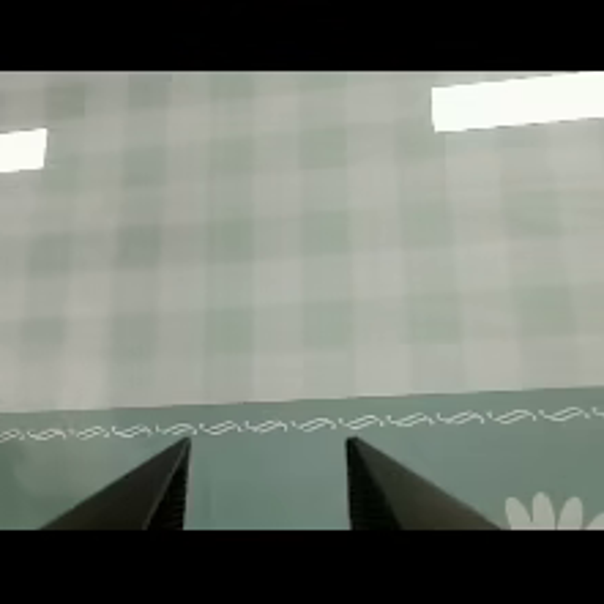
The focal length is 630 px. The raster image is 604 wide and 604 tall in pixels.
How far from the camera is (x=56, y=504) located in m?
0.463

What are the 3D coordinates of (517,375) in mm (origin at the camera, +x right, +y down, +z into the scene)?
(155, 53, 459)

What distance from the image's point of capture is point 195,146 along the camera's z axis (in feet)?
1.834

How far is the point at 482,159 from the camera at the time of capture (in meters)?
0.522

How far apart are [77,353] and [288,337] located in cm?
17.5

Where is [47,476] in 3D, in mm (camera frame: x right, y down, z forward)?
(-198, 136, 471)

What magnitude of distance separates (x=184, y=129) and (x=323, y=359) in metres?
0.249

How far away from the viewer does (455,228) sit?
0.505 meters

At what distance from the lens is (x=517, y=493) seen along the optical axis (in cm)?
43.0

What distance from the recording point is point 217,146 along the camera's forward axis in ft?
1.824

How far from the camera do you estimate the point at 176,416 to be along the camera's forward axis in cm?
47.7

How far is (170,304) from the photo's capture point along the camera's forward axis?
51.2cm

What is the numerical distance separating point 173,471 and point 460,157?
0.428m

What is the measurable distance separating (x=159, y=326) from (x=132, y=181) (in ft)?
0.459

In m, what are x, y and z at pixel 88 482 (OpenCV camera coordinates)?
(-0.164, 0.139, 0.467)

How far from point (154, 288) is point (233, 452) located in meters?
0.154

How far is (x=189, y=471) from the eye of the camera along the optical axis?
1.514 ft

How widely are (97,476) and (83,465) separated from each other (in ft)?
0.048
